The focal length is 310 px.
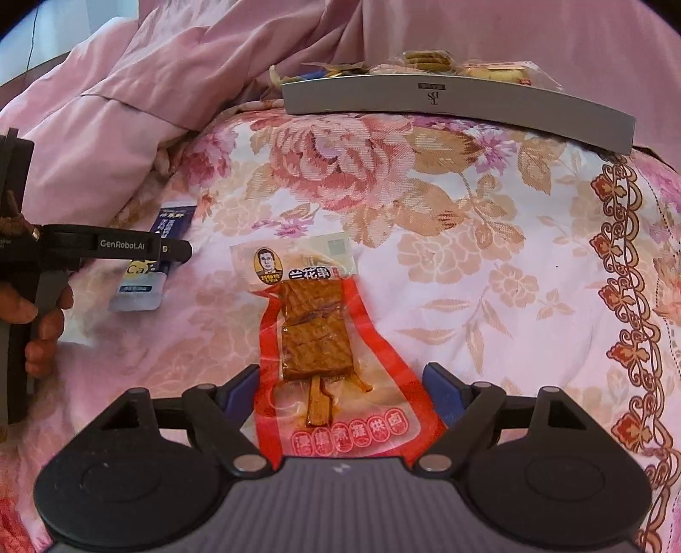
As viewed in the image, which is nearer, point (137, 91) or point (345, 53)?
point (137, 91)

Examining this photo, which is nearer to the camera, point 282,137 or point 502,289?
point 502,289

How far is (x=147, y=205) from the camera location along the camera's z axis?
33.3cm

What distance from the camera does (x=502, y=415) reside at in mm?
80

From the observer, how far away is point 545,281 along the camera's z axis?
17.5cm

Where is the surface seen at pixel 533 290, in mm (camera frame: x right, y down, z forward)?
(119, -3, 172)

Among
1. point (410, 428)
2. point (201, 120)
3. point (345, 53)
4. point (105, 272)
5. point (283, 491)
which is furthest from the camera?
point (345, 53)

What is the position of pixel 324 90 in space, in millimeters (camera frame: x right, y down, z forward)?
(-18, -198, 259)

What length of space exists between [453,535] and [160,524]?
0.154ft

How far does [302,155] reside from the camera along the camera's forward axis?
276 mm

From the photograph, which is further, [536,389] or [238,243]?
[238,243]

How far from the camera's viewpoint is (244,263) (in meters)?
0.227

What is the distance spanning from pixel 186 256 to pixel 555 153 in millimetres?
303

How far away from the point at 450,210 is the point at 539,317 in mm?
107

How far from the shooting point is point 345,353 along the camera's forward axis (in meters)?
0.138

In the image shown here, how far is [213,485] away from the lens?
0.047m

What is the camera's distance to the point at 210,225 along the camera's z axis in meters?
0.277

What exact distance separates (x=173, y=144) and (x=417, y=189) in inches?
13.06

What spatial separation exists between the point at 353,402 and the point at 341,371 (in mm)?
15

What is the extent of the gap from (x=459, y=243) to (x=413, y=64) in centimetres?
19.3

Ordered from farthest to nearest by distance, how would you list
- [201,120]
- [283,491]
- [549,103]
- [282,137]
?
[201,120] → [282,137] → [549,103] → [283,491]

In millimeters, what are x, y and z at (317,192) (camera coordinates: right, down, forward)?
(-23, -91, 269)

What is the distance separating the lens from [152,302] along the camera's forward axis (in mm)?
203
